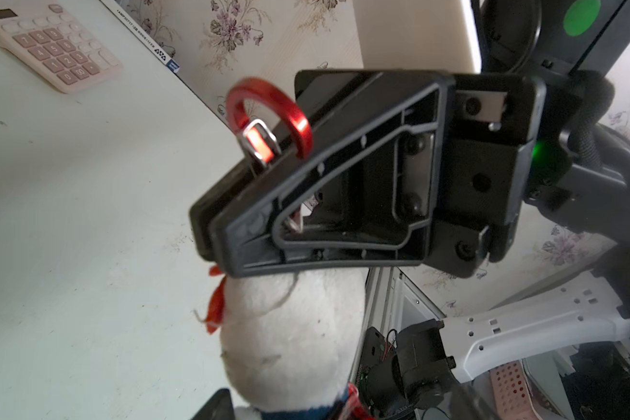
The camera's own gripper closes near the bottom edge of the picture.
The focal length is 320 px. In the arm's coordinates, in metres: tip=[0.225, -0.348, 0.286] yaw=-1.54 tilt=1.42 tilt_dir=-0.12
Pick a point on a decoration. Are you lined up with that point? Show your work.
Decoration: pixel (290, 337)
Spot straight below the gripper: (324, 411)
Error right in the image ≈ -0.024 m
Error up in the image ≈ 0.009 m
Image right, in the arm's axes = (cos(yaw), sin(yaw)) = (cos(-1.54), sin(-1.54)) = (0.031, -1.000)
Image up, in the arm's axes = (-sin(yaw), cos(yaw)) = (1.000, 0.031)
Move = error right × image right + error up × image up = -0.024 × (0.031, -1.000) + 0.009 × (1.000, 0.031) = (0.008, 0.024) m
Goal = tip + move = (0.225, -0.348) + (0.008, 0.024) = (0.233, -0.324) m
Distance to move = √(0.008² + 0.024²) = 0.025 m
Lined up (within 0.02 m)? 0.025 ≥ 0.02, so no
